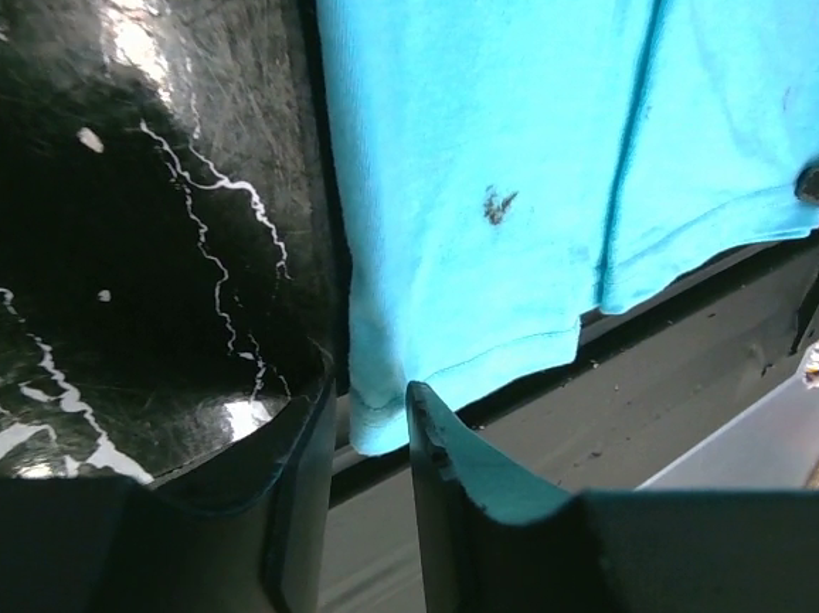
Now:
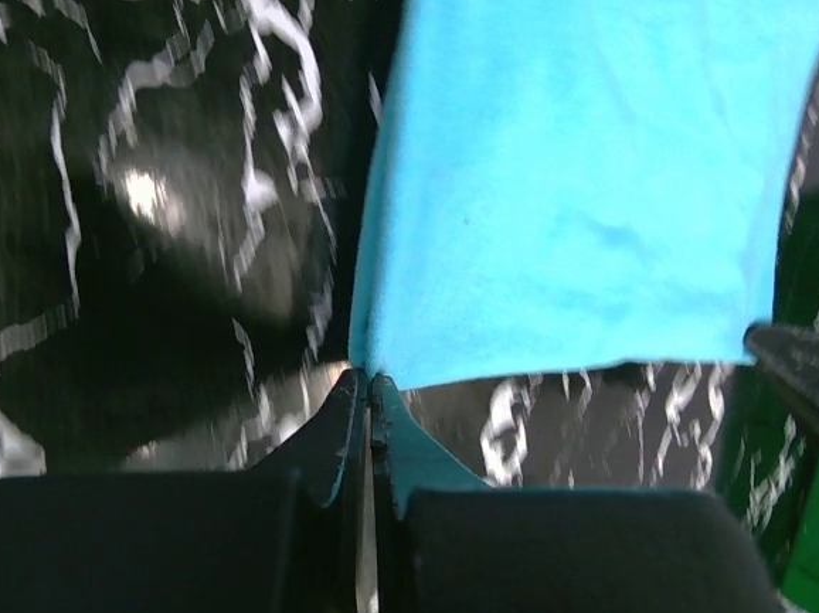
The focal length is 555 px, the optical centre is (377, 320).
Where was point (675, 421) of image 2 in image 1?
out of view
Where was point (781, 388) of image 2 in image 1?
out of view
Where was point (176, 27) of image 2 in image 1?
out of view
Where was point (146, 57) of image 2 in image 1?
out of view
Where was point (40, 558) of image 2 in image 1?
on the gripper
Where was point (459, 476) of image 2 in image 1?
on the gripper
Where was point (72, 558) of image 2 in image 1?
on the gripper
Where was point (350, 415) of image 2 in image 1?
on the gripper
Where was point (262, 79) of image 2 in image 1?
out of view
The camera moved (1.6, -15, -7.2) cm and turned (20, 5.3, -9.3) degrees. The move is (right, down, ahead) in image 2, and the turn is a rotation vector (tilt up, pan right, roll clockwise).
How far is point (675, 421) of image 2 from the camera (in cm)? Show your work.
Same point in image 1: out of view, so can't triangulate
Depth by eye ≈ 28.9 cm
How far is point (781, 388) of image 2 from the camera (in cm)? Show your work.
Same point in image 1: out of view, so can't triangulate
Depth by eye ≈ 25.2 cm
